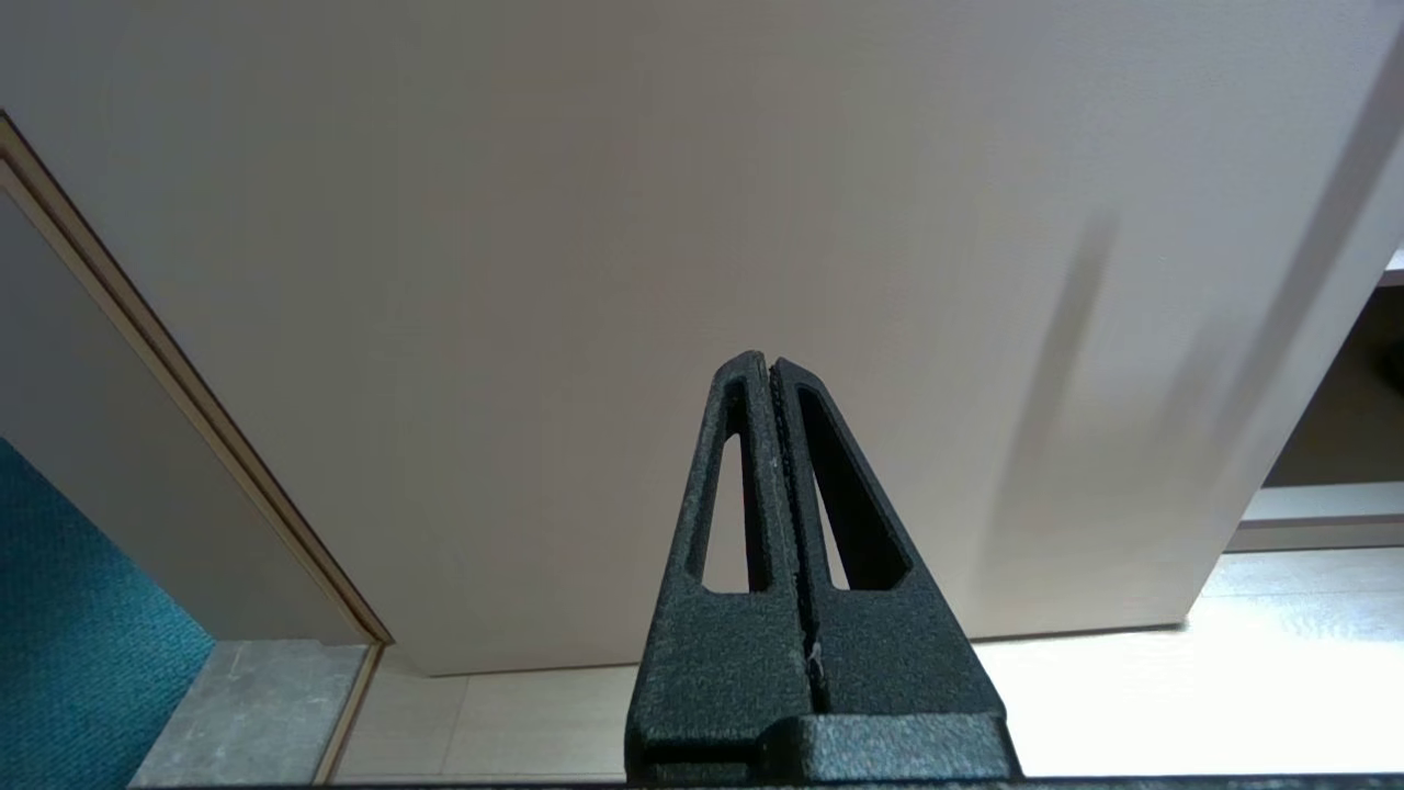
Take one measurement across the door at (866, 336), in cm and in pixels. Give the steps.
Actual span ≈ 94.1 cm
Edge pixels: (173, 336), (1344, 336)
Span in pixels = 1344 - 173 = 1171 px
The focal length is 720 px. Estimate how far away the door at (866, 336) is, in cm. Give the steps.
Distance from the camera = focal length * actual span / span in pixels = 720 * 94.1 / 1171 = 57.9 cm
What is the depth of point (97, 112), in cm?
46.0
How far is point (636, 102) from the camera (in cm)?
45.5
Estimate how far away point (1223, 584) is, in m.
0.881
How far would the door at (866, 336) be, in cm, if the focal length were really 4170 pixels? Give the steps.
Distance from the camera = focal length * actual span / span in pixels = 4170 * 94.1 / 1171 = 335.1 cm
